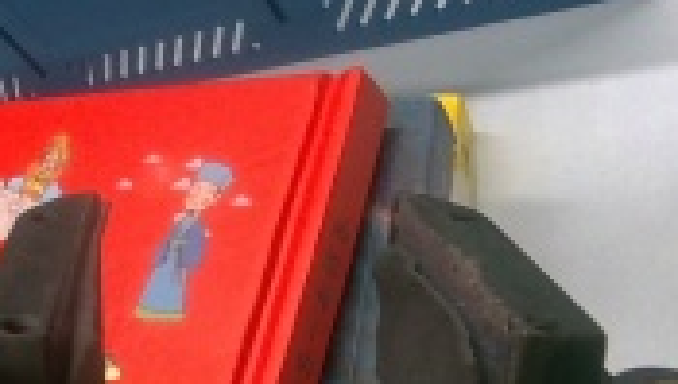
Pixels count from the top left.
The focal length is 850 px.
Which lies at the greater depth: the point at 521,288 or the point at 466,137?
The point at 466,137
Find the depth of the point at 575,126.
About 19.0 centimeters
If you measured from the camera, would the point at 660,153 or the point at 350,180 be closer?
The point at 350,180
